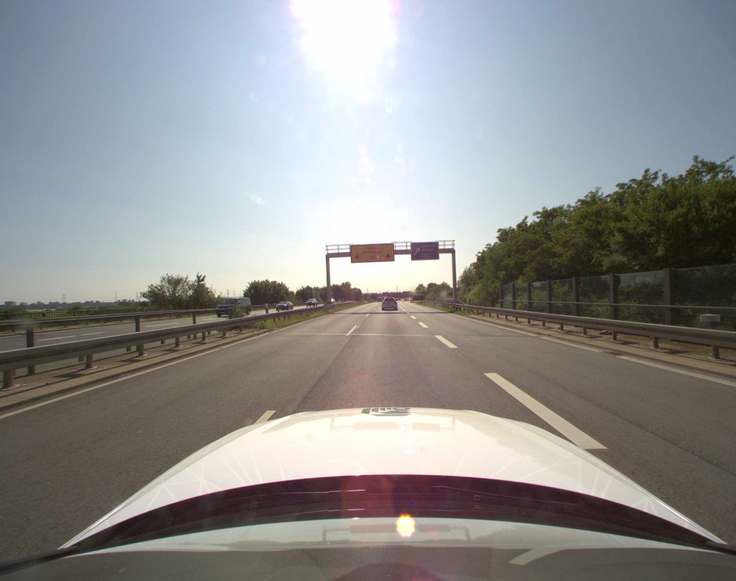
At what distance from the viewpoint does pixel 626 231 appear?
1795 cm

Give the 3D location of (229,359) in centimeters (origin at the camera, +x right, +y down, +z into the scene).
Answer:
(-345, 171, 754)

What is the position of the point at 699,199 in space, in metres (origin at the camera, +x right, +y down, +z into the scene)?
(19.01, -5.16, 16.16)

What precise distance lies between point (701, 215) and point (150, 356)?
25.4 meters

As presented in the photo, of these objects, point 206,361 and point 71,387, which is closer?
point 71,387

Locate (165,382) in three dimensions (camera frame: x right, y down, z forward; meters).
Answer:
(-3.75, 1.70, 5.68)

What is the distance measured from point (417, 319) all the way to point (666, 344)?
12.9 metres

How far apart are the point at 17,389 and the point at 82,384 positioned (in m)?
0.78

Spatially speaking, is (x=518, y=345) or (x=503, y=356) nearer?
(x=503, y=356)

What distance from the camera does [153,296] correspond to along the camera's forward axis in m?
34.9

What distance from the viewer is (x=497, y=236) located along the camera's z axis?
146 feet

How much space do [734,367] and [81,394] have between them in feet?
38.0

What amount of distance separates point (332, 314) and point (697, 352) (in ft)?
74.3

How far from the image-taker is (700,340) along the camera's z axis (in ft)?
19.3

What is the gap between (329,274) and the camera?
36.2 meters

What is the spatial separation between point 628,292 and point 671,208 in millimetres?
5801

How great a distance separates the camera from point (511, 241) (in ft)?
130

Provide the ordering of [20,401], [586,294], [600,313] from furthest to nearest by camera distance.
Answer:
[586,294]
[600,313]
[20,401]

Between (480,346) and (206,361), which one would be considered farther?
(480,346)

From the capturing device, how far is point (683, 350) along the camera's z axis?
22.1ft

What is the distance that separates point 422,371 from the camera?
595 cm

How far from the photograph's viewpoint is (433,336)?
36.8 ft

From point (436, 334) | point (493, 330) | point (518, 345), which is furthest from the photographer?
point (493, 330)
